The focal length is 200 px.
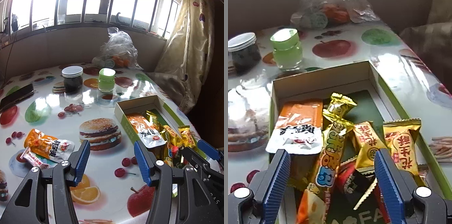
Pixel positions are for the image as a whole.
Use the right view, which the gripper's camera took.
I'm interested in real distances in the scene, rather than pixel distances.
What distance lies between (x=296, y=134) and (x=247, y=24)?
55.2 cm

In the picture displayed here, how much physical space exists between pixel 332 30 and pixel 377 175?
1.473 feet

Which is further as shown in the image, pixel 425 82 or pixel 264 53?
pixel 264 53

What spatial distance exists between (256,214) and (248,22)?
0.665m

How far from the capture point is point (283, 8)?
565 millimetres

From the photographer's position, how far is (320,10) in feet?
1.577

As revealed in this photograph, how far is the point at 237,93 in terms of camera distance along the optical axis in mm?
330

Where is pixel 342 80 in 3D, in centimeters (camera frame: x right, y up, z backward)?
(0.4, 4.8, -30.3)

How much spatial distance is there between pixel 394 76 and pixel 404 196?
0.263m

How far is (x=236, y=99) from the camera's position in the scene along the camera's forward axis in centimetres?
31.8

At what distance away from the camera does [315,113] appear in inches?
9.65

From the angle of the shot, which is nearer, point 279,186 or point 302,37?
point 279,186

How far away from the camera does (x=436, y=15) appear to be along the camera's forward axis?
1.881ft

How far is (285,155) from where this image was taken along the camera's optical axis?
113 mm

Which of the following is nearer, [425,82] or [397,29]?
[425,82]

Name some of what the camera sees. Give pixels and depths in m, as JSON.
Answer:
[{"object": "box", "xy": [400, 107], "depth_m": 0.219}]

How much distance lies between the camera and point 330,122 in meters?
0.204

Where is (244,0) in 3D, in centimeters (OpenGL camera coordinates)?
(-30.8, 36.1, -52.6)
